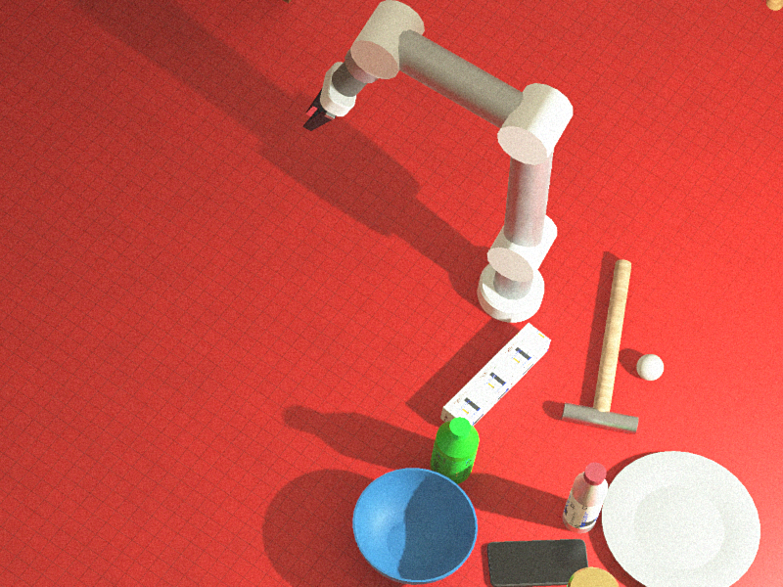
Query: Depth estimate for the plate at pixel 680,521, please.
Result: 3.29 metres
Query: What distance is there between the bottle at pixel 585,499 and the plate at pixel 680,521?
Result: 0.19 metres
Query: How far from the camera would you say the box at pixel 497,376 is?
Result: 3.35 metres
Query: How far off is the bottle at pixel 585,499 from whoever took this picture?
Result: 3.18 metres
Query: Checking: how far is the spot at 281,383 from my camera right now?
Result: 3.35 metres
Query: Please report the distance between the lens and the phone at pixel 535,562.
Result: 3.23 metres
